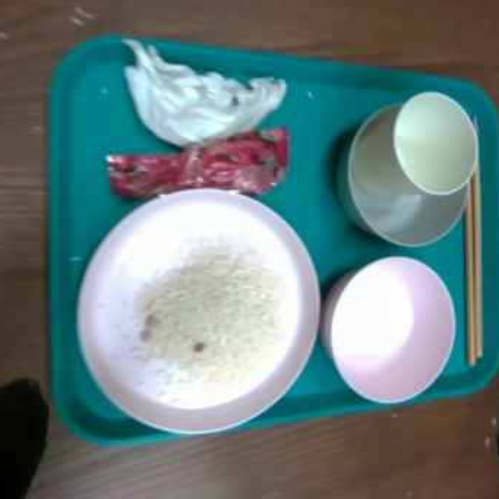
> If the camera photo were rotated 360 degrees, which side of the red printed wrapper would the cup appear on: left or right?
right
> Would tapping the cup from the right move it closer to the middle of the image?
yes
